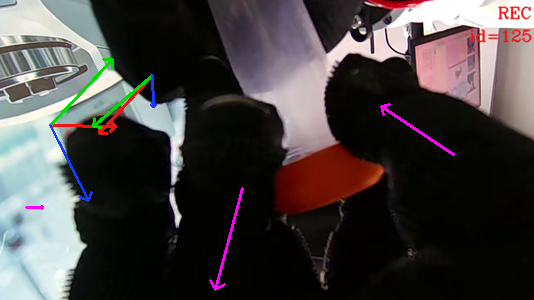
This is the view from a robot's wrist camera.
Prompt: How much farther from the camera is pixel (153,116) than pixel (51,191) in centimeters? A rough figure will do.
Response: 42 centimeters.

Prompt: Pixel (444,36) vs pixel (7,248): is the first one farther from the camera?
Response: Yes.

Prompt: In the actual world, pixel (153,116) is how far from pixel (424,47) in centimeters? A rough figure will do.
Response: 85 centimeters.

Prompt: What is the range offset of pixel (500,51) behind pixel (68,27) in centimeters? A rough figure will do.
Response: 246 centimeters.

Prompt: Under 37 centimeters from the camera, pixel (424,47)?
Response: No.

